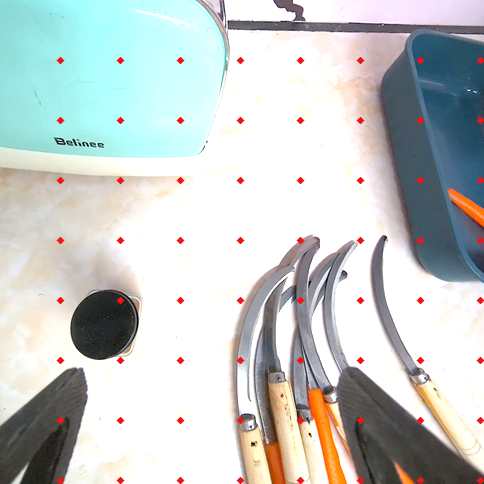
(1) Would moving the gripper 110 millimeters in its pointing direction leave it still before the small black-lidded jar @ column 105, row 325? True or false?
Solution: False.
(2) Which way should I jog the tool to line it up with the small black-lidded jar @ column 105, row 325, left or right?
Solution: Left.
